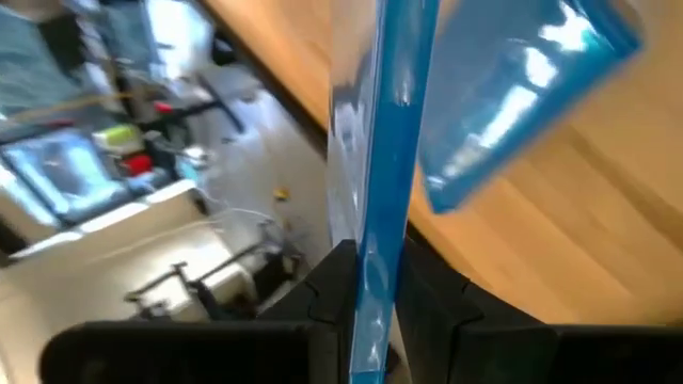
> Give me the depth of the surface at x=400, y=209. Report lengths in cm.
8 centimeters, roughly.
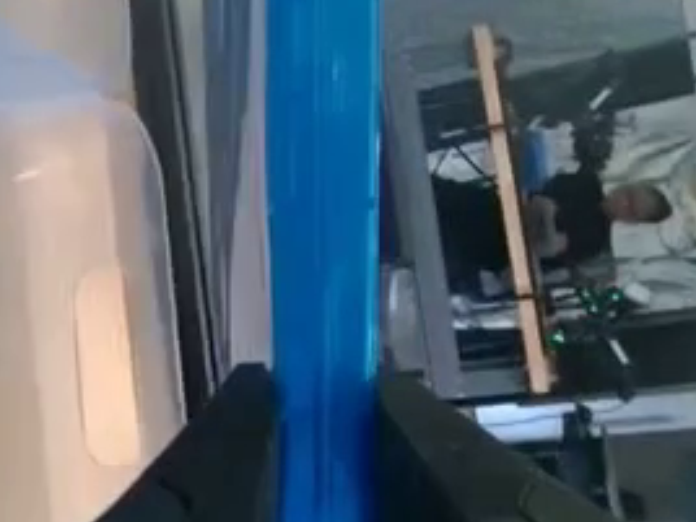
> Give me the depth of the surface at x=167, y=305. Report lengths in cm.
40 centimeters, roughly.
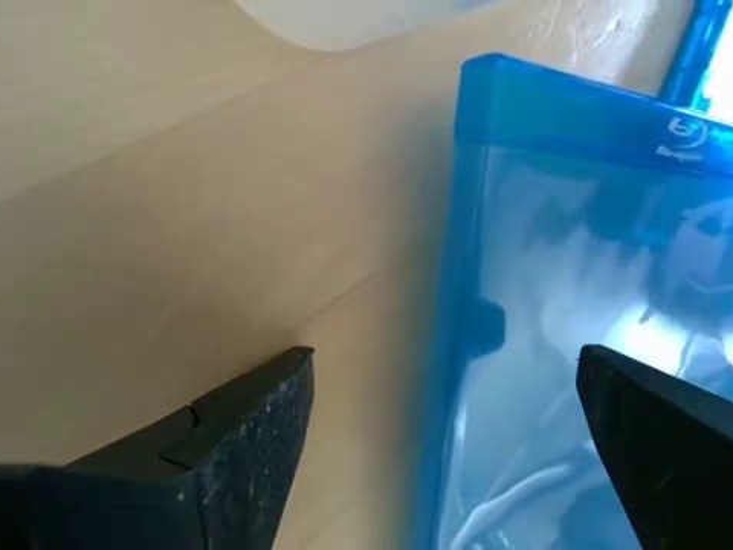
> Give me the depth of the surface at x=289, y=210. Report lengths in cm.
10 centimeters, roughly.
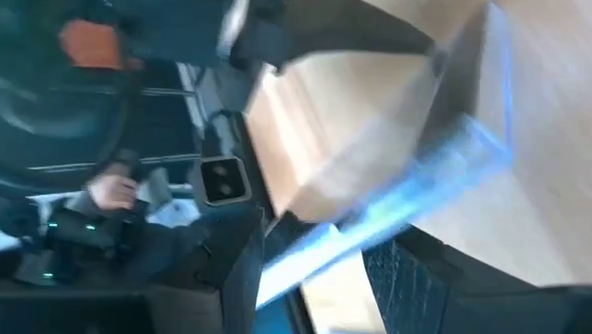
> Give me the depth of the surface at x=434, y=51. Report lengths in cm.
16 centimeters, roughly.
